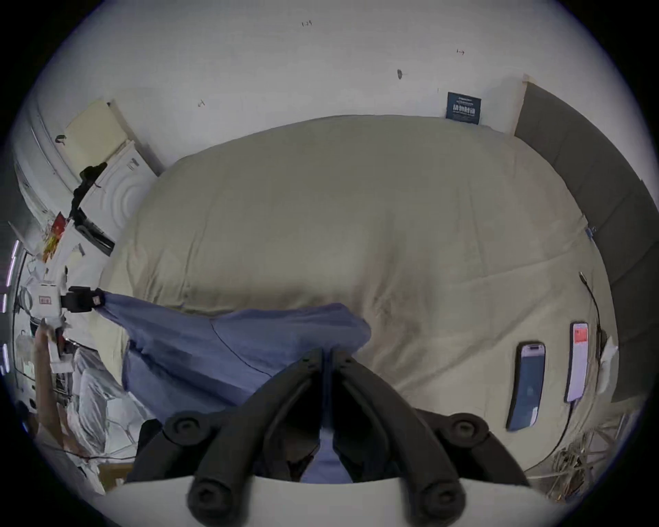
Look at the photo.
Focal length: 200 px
- closer one (the spot at pixel (481, 138), the spot at pixel (282, 95)): the spot at pixel (481, 138)
- camera-nearest of the spot at pixel (442, 302) and the spot at pixel (310, 192): the spot at pixel (442, 302)
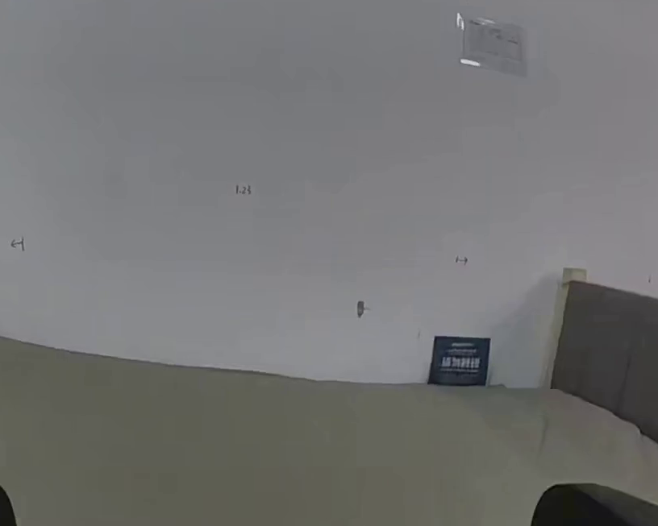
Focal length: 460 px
- closer one (the spot at pixel (362, 96), the spot at pixel (271, 401)): the spot at pixel (271, 401)
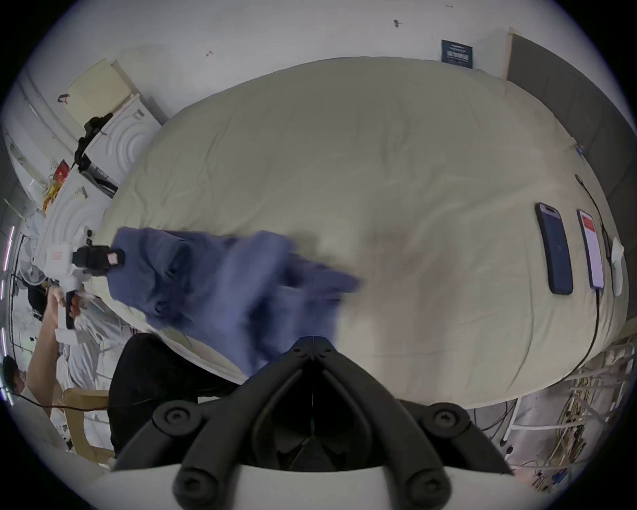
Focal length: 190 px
- closer one (the spot at pixel (197, 204), the spot at pixel (208, 368)): the spot at pixel (208, 368)
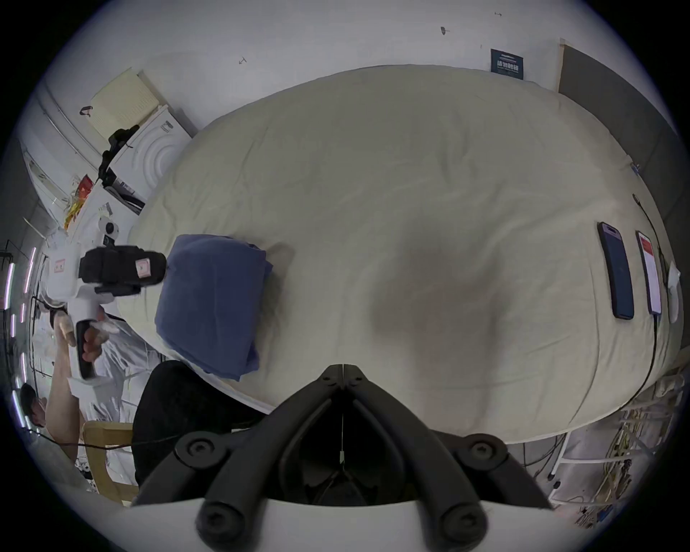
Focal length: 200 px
- closer one (the spot at pixel (434, 186), the spot at pixel (228, 210)): the spot at pixel (434, 186)
